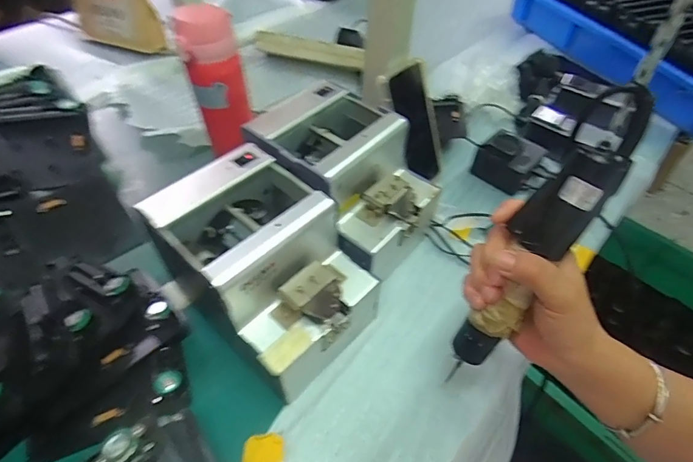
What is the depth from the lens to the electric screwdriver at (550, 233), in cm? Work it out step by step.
Edge pixels: (642, 85), (447, 379)
Physical span across the view: about 26.3 cm
Span in the image = sqrt((642 - 447)^2 + (379 - 85)^2) = 353 px
Focal length: about 410 px
Depth = focal length * physical span / span in the image = 410 * 26.3 / 353 = 30.5 cm
